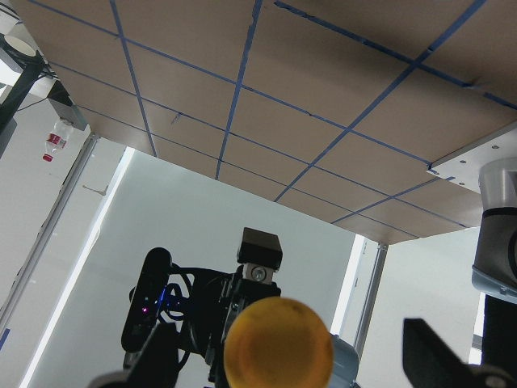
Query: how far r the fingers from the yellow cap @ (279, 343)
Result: around 0.03 meters
